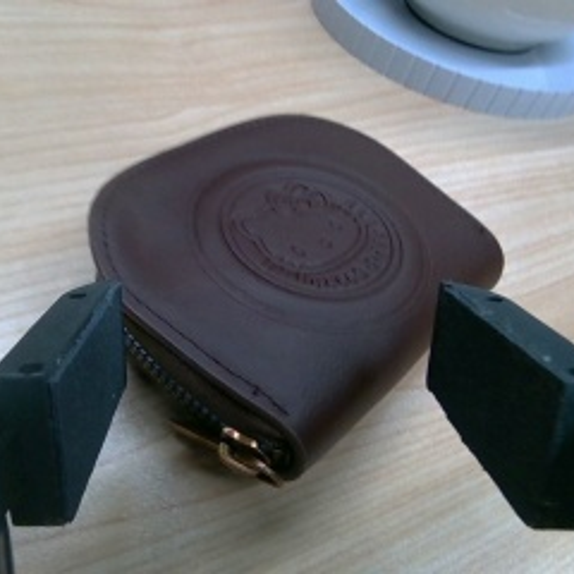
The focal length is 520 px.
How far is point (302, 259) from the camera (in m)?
0.132
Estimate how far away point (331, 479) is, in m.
0.129
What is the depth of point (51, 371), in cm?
6.8
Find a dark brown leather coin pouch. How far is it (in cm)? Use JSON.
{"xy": [281, 242], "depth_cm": 13.4}
